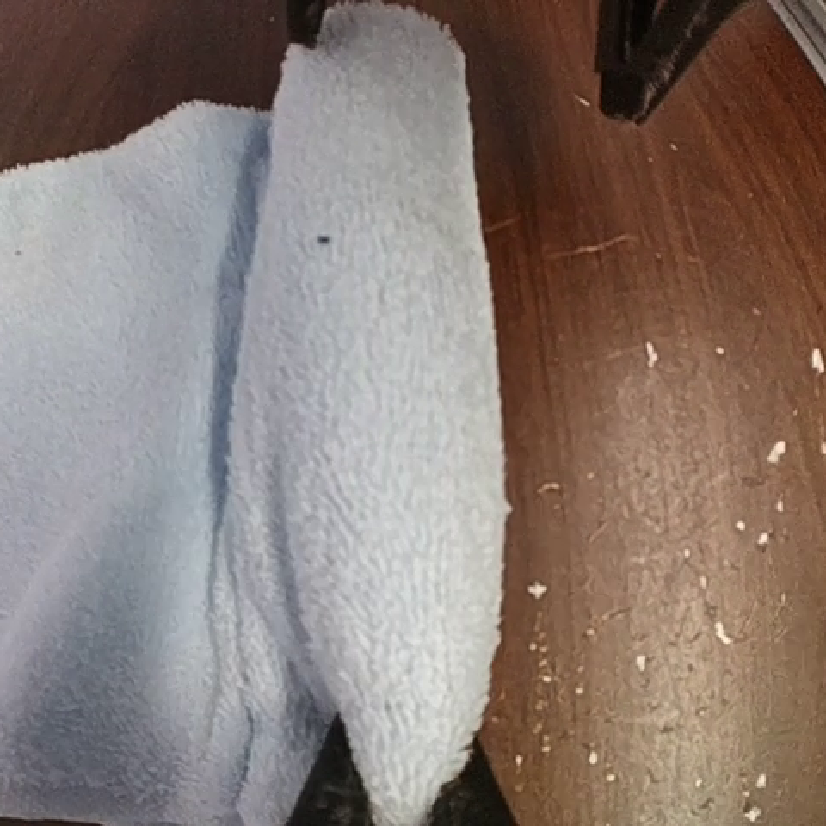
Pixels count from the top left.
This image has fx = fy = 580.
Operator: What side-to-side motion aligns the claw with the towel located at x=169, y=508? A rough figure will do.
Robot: left: 5 centimeters
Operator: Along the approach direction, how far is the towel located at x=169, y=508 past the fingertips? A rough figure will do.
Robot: 3 centimeters
